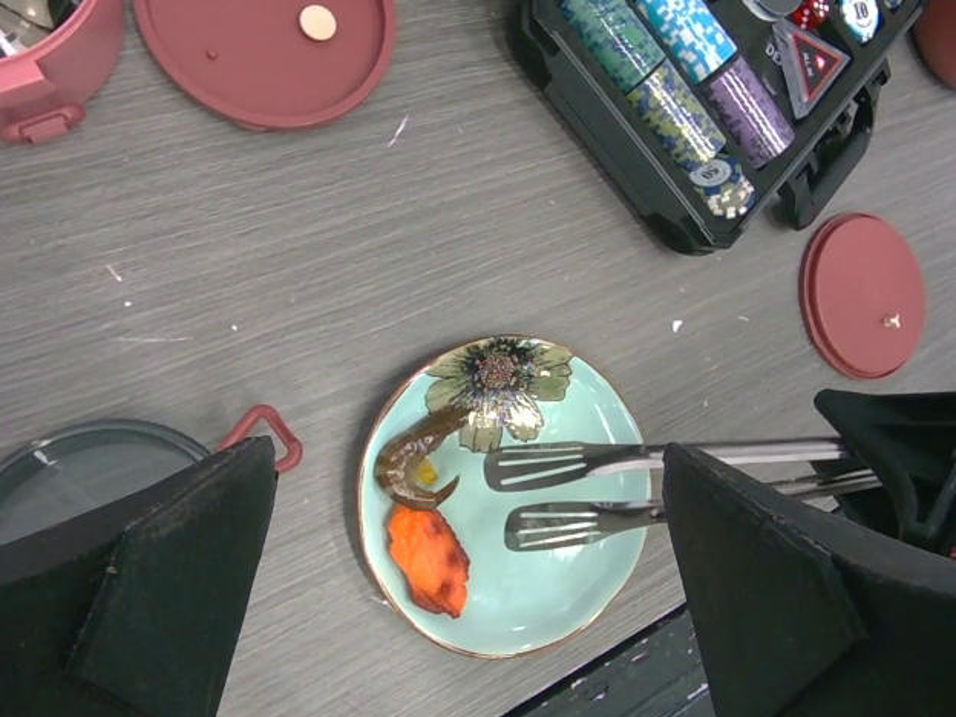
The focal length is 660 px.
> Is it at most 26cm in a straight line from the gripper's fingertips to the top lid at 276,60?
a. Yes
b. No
b
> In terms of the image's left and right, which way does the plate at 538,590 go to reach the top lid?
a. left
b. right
a
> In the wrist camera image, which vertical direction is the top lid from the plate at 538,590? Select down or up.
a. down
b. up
b
